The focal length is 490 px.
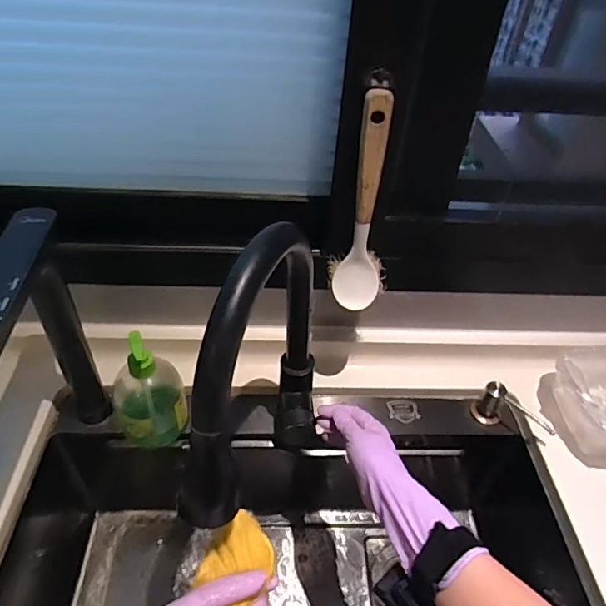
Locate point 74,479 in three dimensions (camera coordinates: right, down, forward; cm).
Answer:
(-32.6, 25.1, 70.0)

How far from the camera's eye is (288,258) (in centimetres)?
48.7

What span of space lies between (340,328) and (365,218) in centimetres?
22.4

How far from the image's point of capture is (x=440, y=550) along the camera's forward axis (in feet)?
1.32

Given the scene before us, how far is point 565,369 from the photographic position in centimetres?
66.2

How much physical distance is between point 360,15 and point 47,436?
0.61 metres

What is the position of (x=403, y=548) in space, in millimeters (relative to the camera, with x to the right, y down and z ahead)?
(89, 218, 435)

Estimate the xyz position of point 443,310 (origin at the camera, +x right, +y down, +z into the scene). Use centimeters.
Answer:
(24.1, 1.2, 84.2)

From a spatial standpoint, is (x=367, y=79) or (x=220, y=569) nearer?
(x=220, y=569)

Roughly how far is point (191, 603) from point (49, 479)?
349 millimetres

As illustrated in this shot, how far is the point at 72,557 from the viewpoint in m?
0.70

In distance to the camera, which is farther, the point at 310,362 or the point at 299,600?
the point at 299,600

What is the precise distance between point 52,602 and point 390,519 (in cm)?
48.8

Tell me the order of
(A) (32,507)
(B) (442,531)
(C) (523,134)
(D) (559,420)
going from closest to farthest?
(B) (442,531)
(A) (32,507)
(D) (559,420)
(C) (523,134)

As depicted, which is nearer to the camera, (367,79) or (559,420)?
(367,79)

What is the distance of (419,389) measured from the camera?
733 millimetres

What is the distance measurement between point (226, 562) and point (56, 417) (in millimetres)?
357

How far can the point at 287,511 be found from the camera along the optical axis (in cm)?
79.3

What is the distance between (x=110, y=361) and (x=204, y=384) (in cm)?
35.3

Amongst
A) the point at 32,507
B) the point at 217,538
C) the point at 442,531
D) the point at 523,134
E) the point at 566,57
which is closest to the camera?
the point at 442,531

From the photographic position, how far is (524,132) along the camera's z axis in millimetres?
2390

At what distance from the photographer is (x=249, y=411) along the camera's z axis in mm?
688

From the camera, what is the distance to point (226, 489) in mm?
396
